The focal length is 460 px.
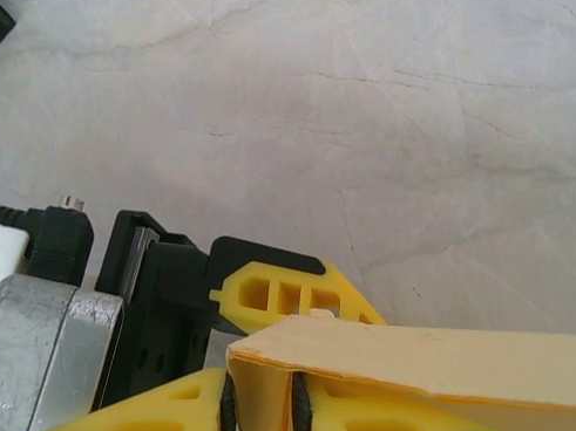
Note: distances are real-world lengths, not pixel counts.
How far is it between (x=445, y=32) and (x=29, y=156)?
270 millimetres

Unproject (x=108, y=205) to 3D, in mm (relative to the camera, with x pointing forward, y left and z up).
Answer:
(274, 109, 6)

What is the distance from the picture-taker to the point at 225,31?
0.277 meters

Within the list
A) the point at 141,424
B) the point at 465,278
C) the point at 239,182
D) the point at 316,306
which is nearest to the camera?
the point at 141,424

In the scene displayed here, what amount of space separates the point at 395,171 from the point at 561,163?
6.8cm

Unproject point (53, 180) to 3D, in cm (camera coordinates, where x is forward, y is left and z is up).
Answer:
(29.3, 15.4, 2.3)

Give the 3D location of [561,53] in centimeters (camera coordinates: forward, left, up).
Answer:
(21.5, -12.3, 7.3)

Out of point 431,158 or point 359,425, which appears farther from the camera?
point 431,158

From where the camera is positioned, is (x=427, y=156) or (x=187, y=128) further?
(x=187, y=128)

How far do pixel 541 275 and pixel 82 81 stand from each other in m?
0.292

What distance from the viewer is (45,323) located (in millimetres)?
84

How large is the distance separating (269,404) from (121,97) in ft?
0.825

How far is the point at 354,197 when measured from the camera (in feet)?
0.747

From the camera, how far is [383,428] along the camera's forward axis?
71 millimetres

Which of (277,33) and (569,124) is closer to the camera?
(569,124)

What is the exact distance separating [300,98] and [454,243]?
0.357ft

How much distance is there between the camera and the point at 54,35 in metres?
0.326

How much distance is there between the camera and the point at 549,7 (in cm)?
22.1

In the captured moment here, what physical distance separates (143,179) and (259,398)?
0.204 metres

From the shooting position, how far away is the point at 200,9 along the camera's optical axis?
287 mm

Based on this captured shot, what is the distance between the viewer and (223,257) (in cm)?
14.9

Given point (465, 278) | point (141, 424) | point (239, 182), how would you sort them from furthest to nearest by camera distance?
point (239, 182) → point (465, 278) → point (141, 424)

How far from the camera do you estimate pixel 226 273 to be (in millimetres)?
148
